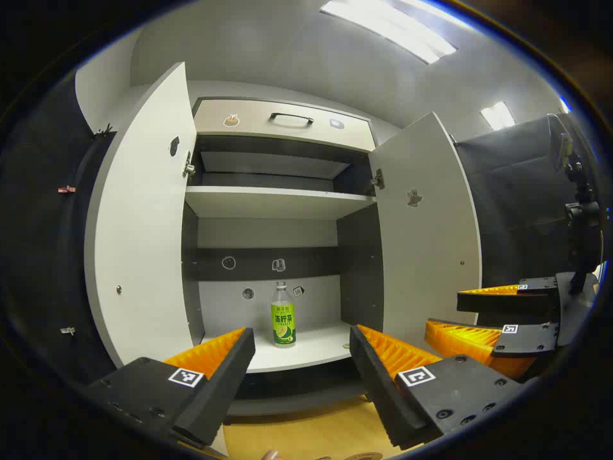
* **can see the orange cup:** Nope
* **the point at <267, 191> depth (cm):** 45.9
* **black handle in frame:** Yep
